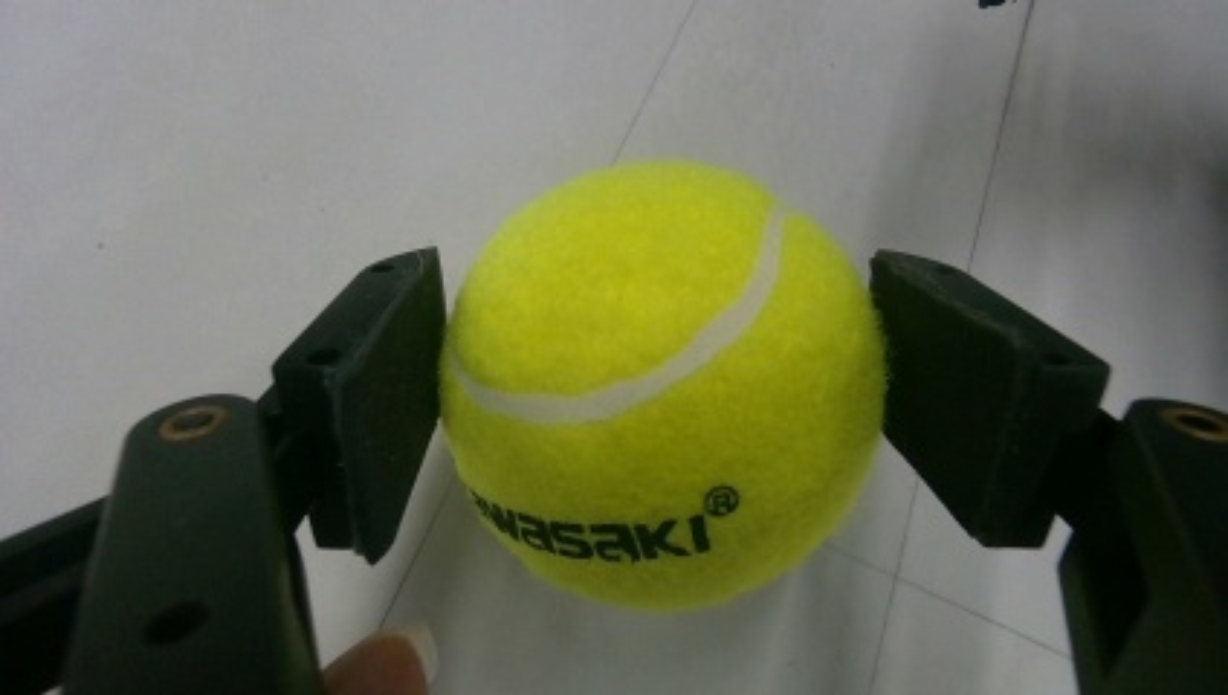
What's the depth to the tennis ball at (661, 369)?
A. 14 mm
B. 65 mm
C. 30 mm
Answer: B
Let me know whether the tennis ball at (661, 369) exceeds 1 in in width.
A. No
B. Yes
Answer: B
